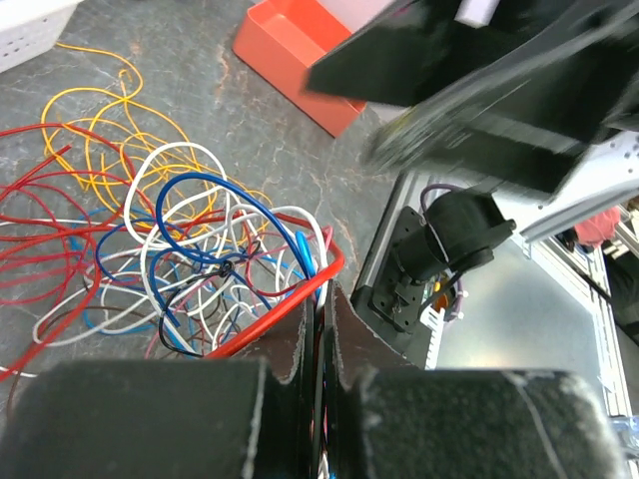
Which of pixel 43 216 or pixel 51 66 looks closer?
pixel 43 216

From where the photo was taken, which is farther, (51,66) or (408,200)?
(408,200)

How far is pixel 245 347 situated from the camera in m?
0.085

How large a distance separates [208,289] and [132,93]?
0.760ft

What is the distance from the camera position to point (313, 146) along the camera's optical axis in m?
0.545

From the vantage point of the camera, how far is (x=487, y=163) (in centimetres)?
15.0

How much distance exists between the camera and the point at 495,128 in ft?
0.466

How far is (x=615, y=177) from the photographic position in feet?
1.363

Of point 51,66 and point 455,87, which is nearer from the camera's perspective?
point 455,87

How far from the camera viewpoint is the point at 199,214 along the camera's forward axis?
38.9 cm

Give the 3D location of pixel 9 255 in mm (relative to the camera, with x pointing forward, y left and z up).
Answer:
(285, 233, -11)

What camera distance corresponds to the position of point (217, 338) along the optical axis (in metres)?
0.340

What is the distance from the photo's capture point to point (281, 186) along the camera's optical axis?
1.557 feet

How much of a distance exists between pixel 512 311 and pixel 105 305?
1.928ft

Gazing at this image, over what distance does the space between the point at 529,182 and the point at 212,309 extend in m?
0.282

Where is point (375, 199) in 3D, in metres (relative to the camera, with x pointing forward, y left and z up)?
(0.570, -0.074, 0.061)

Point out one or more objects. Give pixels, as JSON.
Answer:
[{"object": "thick red cable", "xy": [281, 312]}]
